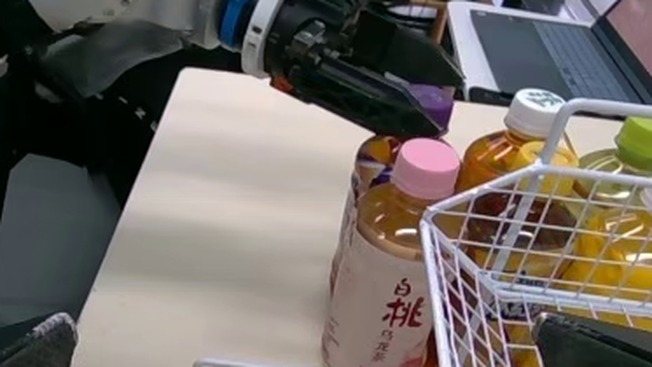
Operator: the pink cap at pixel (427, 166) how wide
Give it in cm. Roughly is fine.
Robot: roughly 3 centimetres
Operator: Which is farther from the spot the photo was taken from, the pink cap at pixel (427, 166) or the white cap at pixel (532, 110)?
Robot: the white cap
